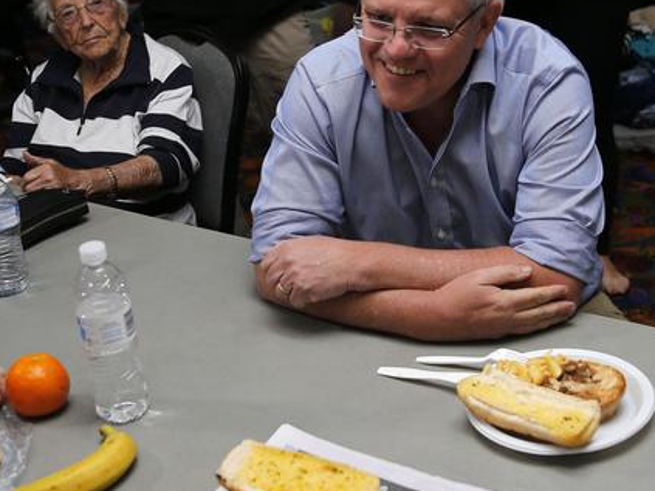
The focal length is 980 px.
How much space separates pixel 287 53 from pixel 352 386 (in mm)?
2007

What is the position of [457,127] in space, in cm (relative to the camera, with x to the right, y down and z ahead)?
(24, -22, 184)

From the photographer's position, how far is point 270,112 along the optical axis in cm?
343

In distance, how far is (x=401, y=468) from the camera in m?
1.28

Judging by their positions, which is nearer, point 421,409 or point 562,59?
point 421,409

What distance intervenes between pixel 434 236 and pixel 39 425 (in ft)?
2.86

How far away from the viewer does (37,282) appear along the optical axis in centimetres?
187

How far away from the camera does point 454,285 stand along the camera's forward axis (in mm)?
1549

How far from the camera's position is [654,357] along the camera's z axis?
151 centimetres

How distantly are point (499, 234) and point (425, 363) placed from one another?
1.66ft

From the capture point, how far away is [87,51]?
2.58 m

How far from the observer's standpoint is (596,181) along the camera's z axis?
5.83 ft

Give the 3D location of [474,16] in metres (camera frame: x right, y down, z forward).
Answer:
(0.26, -0.40, 1.75)

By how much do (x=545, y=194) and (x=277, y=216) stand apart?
48 cm

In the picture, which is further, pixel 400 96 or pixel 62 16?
pixel 62 16

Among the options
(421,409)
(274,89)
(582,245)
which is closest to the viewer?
(421,409)

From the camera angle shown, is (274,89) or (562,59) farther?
(274,89)

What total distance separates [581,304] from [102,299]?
2.72 ft

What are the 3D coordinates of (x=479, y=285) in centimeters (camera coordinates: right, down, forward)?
(23, 6, 154)

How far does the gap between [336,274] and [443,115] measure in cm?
46

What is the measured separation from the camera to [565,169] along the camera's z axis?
5.78 ft

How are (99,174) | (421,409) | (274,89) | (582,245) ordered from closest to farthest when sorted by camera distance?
(421,409) < (582,245) < (99,174) < (274,89)

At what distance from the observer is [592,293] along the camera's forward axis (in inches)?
70.2
